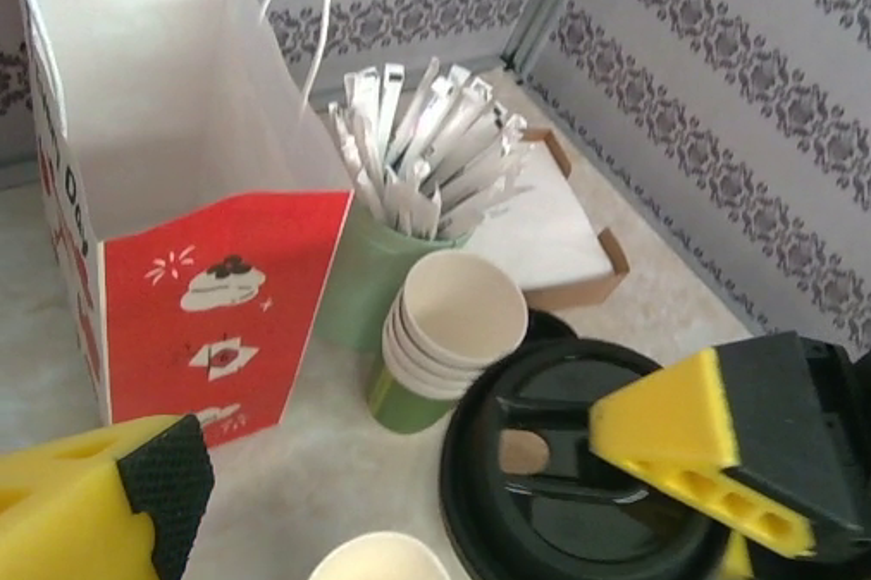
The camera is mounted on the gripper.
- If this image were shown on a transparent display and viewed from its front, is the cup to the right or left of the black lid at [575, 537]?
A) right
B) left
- B
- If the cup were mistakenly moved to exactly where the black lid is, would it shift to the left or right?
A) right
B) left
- A
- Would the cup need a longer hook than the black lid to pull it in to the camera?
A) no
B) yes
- B
